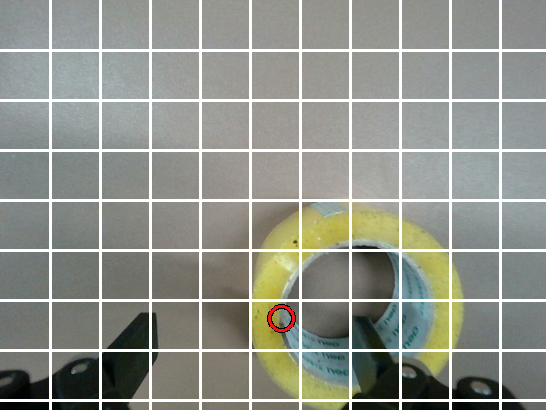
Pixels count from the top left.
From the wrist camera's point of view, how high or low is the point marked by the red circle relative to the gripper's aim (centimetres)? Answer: up 0.6
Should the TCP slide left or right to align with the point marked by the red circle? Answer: right
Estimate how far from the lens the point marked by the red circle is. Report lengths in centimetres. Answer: 16.8
